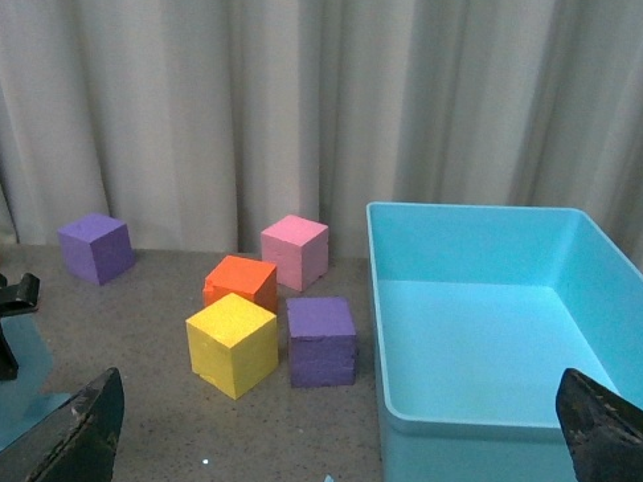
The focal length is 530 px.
(1) Give me the depth of point column 642, row 301. (Unit: inches) Leave out the unit.
Solution: 18.6
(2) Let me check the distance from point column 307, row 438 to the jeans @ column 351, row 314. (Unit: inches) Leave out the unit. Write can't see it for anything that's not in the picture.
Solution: can't see it
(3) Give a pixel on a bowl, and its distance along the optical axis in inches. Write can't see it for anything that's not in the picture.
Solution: can't see it
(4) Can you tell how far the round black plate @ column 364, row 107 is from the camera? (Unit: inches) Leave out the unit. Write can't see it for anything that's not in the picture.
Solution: can't see it
(5) What's the camera depth reading for the curtain @ column 261, row 73? (Unit: inches) Leave out the unit. Write can't see it for anything that's not in the picture.
Solution: 24.6
(6) Depth to point column 525, row 429, please. (Unit: inches) Leave out the unit.
Solution: 12.6
